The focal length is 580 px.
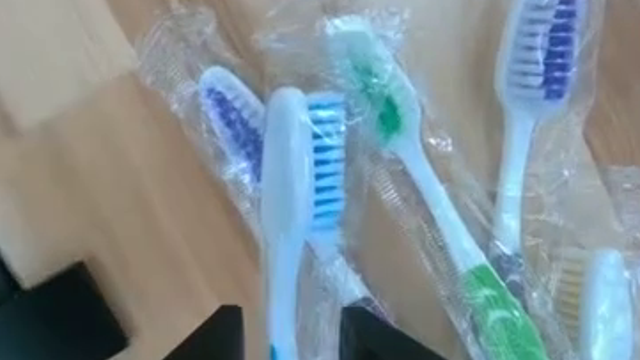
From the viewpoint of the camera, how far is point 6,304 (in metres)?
0.129

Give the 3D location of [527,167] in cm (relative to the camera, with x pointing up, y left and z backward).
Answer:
(0.3, -5.0, -15.1)

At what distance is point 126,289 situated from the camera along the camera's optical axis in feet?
0.453

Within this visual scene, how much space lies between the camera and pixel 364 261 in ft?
0.480

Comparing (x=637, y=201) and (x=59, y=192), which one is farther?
(x=637, y=201)

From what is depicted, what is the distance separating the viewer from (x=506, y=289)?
15.0 cm

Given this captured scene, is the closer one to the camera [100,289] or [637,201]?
[100,289]

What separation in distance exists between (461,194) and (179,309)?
7.6 cm

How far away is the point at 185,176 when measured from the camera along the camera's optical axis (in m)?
0.137

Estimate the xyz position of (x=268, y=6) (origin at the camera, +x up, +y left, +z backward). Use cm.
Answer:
(4.0, 1.2, -13.6)

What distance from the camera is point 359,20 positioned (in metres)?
0.140

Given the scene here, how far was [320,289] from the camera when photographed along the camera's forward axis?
0.137m

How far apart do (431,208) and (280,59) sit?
0.052 m

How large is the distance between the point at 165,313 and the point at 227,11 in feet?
0.246

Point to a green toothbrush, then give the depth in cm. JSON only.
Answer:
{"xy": [440, 208], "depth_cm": 14.8}

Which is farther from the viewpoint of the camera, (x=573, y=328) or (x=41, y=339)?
(x=573, y=328)

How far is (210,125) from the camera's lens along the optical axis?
0.137 meters

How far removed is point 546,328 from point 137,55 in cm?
12.5
